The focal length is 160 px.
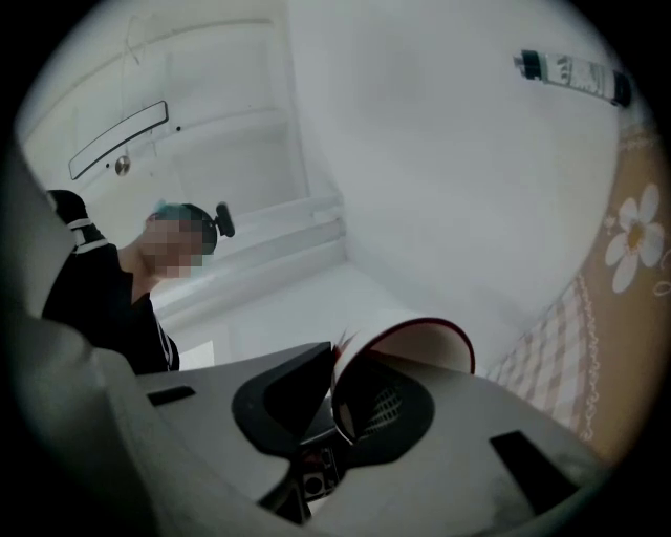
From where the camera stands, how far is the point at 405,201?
61.3 centimetres

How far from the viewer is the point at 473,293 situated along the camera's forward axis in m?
0.48

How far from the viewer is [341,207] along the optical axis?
1056 millimetres

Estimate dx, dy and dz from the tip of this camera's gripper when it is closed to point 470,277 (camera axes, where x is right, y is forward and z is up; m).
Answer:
(0.496, 0.368, 0.009)

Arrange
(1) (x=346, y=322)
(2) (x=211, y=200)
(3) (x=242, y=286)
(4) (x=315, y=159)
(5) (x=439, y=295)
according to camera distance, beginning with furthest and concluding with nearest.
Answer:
1. (2) (x=211, y=200)
2. (4) (x=315, y=159)
3. (3) (x=242, y=286)
4. (1) (x=346, y=322)
5. (5) (x=439, y=295)

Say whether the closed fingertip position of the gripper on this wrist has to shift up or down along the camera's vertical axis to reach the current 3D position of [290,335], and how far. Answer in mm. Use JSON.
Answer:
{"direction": "down", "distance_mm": 318}

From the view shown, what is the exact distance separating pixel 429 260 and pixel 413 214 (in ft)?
0.68

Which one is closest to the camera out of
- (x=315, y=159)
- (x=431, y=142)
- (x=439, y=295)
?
(x=431, y=142)

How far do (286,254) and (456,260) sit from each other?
0.91 m

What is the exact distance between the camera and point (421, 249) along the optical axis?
2.074ft

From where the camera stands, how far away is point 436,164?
42.8cm

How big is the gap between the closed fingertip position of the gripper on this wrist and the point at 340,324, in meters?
0.75

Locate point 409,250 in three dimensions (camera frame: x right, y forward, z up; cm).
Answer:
(34.1, 69.7, 7.1)

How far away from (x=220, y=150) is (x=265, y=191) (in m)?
0.80

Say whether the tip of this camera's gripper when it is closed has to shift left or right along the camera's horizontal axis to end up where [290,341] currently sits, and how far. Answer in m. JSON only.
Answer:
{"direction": "left", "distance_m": 0.226}

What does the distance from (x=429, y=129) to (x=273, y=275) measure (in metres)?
1.13

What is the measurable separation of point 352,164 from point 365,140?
6.35 inches

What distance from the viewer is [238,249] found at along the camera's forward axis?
0.89 metres

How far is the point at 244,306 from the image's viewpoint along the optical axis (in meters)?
0.96

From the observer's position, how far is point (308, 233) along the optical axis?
3.334 feet

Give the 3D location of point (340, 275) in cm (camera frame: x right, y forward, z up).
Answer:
(2.7, 114.6, -7.3)

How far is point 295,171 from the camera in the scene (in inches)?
72.96

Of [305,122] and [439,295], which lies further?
[305,122]

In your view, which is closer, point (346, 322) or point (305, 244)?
point (346, 322)

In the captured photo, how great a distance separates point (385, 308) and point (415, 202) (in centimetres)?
58.1

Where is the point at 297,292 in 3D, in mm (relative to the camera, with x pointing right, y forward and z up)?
(-266, 1044, -182)
